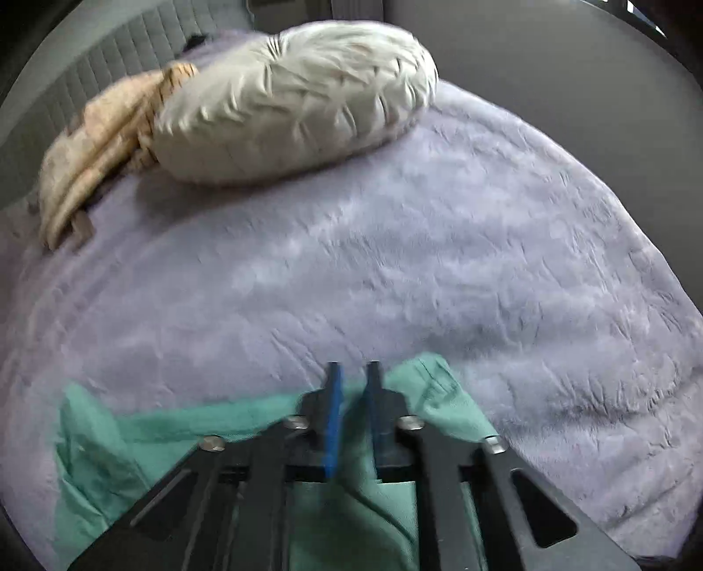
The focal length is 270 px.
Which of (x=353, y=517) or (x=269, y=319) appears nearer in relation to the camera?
(x=353, y=517)

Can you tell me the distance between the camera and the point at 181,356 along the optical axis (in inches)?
6.23

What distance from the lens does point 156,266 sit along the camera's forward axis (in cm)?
20.6

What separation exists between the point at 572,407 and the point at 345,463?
0.15 metres

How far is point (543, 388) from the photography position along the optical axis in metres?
0.13

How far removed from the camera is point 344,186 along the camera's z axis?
0.725 ft

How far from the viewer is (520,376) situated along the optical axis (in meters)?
0.14

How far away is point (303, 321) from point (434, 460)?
0.394 ft

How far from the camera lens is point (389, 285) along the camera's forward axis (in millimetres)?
172

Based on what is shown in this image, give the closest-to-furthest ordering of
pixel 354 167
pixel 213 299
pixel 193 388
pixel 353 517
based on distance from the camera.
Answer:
pixel 353 517, pixel 193 388, pixel 213 299, pixel 354 167

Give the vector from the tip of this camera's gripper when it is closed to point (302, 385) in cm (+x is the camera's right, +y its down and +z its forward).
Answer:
(-2.7, 1.3, 1.1)

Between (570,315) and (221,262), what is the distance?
26.6cm

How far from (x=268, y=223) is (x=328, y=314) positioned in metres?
0.10

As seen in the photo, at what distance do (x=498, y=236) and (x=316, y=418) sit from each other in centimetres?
18.0

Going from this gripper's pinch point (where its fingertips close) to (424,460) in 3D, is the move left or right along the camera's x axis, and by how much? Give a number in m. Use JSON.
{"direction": "right", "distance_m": 0.020}

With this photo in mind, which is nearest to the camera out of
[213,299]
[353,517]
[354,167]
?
[353,517]

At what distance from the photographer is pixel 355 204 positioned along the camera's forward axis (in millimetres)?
209

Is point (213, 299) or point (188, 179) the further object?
point (188, 179)

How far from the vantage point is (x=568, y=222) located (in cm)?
18.4

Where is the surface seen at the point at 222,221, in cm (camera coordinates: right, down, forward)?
(-11.8, -7.0, 22.2)

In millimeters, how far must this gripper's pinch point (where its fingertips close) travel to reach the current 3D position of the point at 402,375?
27

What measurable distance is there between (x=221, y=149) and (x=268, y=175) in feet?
0.19

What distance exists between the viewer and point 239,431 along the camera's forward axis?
0.12m

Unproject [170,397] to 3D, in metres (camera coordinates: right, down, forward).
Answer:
(-0.120, 0.066, 0.142)

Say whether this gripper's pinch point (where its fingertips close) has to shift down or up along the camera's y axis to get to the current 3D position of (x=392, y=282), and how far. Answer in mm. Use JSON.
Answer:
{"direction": "up", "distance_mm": 45}

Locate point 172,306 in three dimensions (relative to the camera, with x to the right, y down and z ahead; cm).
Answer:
(-14.2, 0.6, 18.2)
